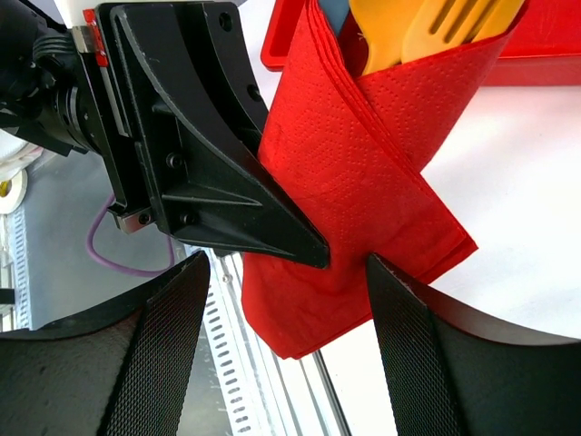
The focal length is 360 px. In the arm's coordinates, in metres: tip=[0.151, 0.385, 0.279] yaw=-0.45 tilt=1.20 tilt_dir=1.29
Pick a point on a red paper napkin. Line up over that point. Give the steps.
Red paper napkin: at (363, 163)
Where the gripper would land: (288, 261)
Error right in the image ≈ 0.041 m
Error up in the image ≈ 0.024 m
Image right, in the arm's axes = (cos(yaw), sin(yaw)) = (cos(-0.45), sin(-0.45)) = (0.900, -0.435)
Image up, in the arm's axes = (-sin(yaw), cos(yaw)) = (0.435, 0.900)
Move = error right × image right + error up × image up = 0.041 × (0.900, -0.435) + 0.024 × (0.435, 0.900) = (0.047, 0.004) m
Goal = tip + move = (0.151, 0.385) + (0.047, 0.004) = (0.198, 0.389) m
Length of the move = √(0.047² + 0.004²) = 0.047 m
Lined up before the move (within 0.02 m)? 0.047 ≥ 0.02, so no
